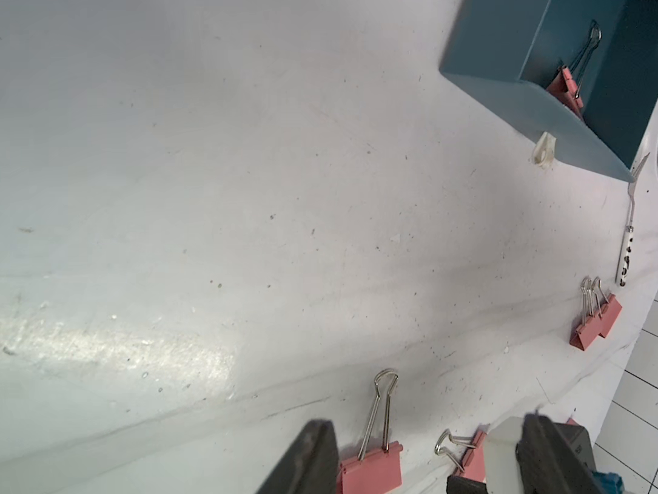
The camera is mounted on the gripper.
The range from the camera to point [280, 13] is 0.176 metres.
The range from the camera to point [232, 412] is 0.235 metres.
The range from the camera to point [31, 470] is 0.194 metres.
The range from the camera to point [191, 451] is 0.230 metres.
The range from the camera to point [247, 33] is 0.173 metres.
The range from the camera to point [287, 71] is 0.186 metres.
